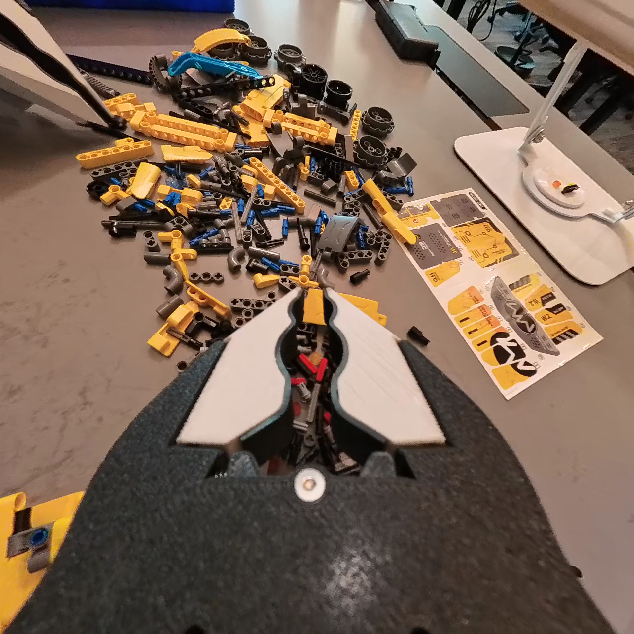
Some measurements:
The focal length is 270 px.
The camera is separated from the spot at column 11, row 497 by 12.1 centimeters.
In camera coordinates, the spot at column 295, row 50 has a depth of 33.1 centimeters.
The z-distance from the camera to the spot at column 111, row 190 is 20.0 centimeters.
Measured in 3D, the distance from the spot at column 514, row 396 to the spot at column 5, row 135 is 44.7 centimeters.
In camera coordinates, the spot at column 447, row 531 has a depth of 4.6 centimeters.
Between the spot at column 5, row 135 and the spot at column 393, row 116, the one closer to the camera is the spot at column 5, row 135.
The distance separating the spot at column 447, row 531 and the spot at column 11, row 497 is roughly 18.4 centimeters.
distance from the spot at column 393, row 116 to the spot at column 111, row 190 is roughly 32.0 centimeters
